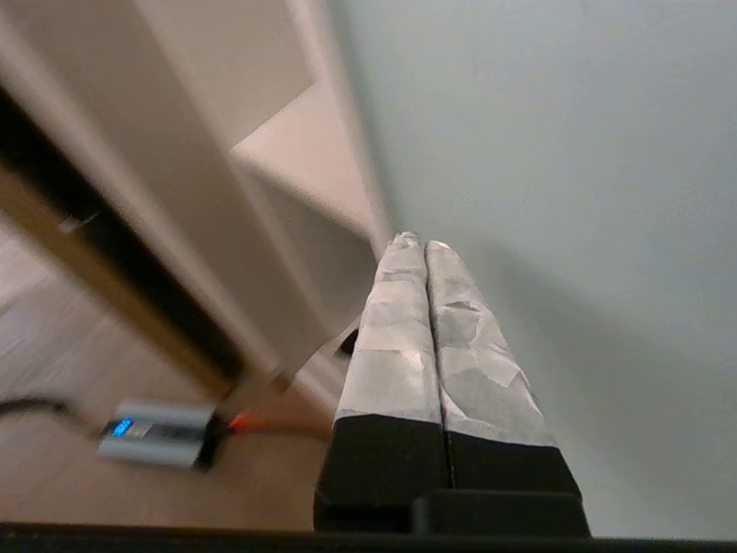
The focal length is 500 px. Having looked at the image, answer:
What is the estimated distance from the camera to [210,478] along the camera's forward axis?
934 millimetres

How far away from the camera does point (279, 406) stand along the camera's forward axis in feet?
3.250

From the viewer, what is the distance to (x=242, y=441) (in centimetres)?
96.7

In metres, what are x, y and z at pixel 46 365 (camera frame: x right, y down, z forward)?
(-0.777, 0.216, 1.190)

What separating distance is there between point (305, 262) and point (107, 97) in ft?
1.210

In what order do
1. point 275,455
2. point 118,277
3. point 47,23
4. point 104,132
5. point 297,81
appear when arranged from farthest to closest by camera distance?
point 275,455, point 118,277, point 297,81, point 104,132, point 47,23

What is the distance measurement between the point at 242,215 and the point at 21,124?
0.284 meters

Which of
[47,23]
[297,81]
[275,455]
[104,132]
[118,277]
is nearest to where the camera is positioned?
[47,23]

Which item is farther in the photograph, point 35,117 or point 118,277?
point 118,277

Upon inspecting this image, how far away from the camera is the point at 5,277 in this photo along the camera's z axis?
4.666ft

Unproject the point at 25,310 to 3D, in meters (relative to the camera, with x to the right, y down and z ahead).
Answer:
(-0.917, 0.092, 1.319)

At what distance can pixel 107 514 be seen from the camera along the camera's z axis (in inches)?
36.68

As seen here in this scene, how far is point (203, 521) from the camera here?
886mm

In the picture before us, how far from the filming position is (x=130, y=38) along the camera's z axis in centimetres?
49.2

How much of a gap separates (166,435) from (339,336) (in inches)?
15.08

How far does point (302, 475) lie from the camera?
35.40 inches

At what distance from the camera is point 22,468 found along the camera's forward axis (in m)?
1.037

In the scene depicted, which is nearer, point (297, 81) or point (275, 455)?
point (297, 81)

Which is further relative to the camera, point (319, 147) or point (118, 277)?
point (118, 277)

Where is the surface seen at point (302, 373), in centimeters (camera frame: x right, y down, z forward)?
(-12.7, 18.8, 95.3)

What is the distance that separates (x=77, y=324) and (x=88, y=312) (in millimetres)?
38

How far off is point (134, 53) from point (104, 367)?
0.868 m

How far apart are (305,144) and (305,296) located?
0.358 m
